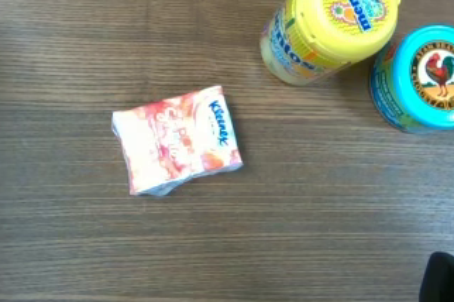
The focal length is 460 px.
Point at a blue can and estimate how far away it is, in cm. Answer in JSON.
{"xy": [429, 82], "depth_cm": 31.0}
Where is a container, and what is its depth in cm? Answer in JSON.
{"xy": [329, 28], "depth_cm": 24.0}
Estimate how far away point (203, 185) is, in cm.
31.0
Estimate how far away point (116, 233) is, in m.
0.298
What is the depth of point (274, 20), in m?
0.292
